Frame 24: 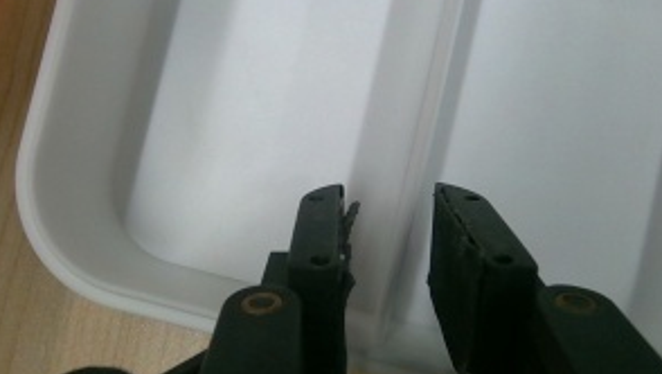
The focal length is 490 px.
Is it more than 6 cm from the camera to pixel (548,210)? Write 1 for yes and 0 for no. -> 1
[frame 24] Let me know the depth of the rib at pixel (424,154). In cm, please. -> Looks like 12.4 cm.
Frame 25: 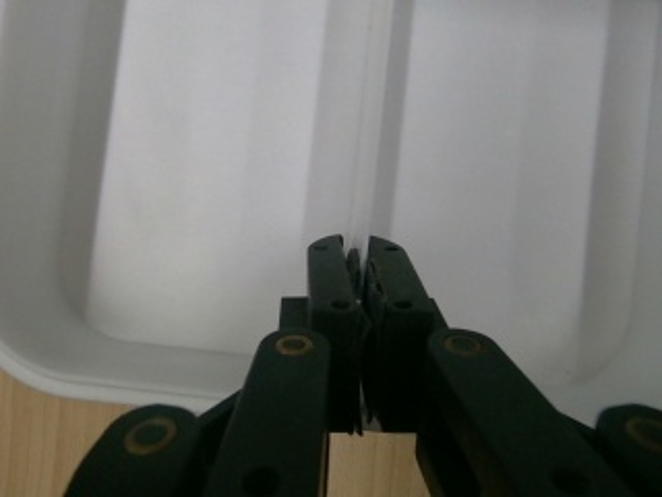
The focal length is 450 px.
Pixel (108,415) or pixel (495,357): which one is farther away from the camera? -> Pixel (108,415).
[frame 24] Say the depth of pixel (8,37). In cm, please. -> It's about 13.1 cm away.
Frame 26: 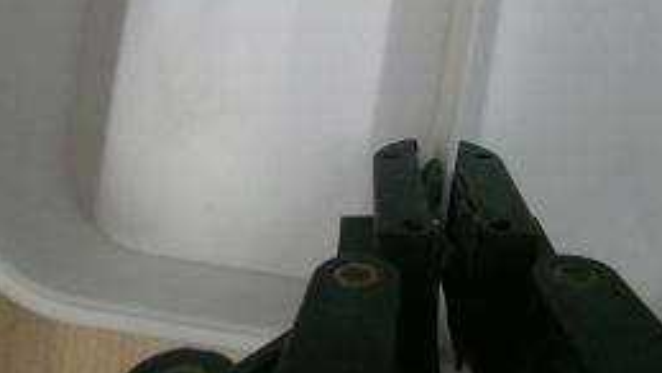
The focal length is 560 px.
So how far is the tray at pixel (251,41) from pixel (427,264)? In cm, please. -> Best guess: 7.2 cm.
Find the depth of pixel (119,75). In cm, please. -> 12.4 cm.
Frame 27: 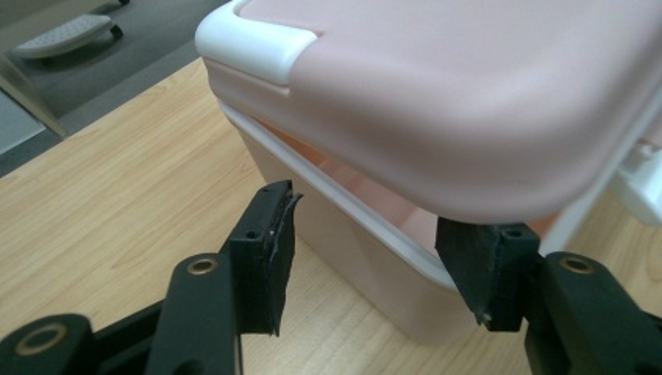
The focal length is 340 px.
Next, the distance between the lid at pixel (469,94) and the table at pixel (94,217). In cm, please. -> About 32.3 cm.
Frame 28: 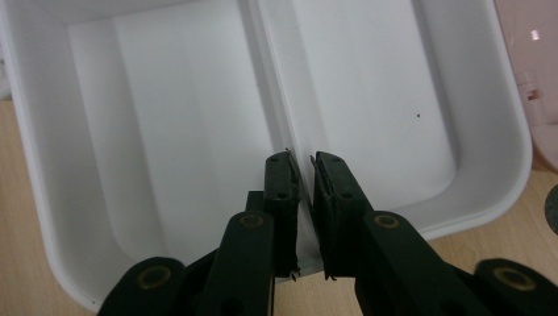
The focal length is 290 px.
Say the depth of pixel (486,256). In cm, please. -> About 22.9 cm.
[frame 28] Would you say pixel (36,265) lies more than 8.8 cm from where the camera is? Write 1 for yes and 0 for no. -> 1
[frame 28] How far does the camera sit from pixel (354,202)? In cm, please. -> I'd estimate 7.7 cm.
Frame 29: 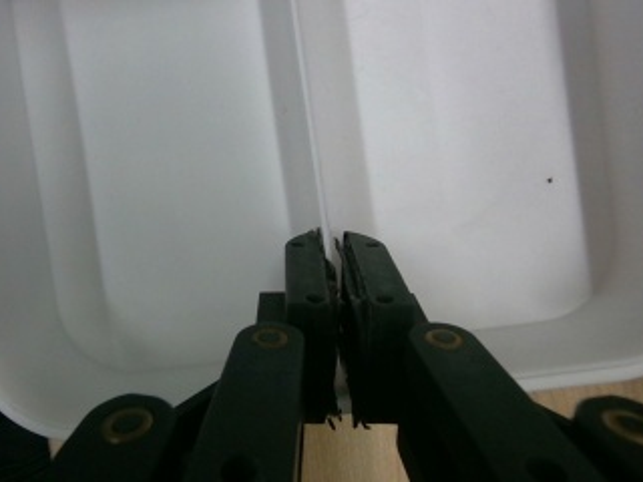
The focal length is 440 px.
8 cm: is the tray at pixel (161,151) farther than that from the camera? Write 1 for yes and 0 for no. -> 1
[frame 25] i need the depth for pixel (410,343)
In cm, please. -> That's 8.0 cm.
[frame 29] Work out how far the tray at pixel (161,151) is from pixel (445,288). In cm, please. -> My estimate is 12.3 cm.
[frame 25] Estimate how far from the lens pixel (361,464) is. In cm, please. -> The camera is 27.2 cm from pixel (361,464).
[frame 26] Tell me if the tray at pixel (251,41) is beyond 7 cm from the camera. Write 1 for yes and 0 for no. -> 1
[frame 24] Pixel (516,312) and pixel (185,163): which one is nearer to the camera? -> Pretty sure it's pixel (516,312).
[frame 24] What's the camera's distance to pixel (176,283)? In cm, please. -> Somewhere near 11.0 cm.
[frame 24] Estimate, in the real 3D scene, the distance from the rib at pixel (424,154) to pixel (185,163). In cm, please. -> Roughly 6.1 cm in a straight line.
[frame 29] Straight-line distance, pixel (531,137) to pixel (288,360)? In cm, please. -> Around 15.4 cm, point to point.
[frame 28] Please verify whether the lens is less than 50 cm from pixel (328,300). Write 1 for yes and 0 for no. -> 1
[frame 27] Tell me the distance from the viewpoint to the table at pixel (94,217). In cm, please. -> About 29.2 cm from the camera.
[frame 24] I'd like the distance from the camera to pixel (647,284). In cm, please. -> It's 12.0 cm away.
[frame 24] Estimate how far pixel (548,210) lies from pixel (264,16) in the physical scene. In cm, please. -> 8.8 cm or so.
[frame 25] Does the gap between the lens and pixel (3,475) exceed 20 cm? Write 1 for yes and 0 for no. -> 1
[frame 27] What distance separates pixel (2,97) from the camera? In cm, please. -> Pixel (2,97) sits about 104.6 cm away.
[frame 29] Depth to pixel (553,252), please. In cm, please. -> It's roughly 17.5 cm from the lens.
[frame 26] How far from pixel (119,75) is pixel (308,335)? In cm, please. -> Looks like 8.5 cm.
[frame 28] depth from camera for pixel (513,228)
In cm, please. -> Approximately 23.2 cm.
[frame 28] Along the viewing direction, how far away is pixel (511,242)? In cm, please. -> 23.1 cm from the camera.
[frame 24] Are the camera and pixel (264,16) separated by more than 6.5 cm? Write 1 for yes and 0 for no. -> 1
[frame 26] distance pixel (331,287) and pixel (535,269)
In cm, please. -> Best guess: 2.7 cm.
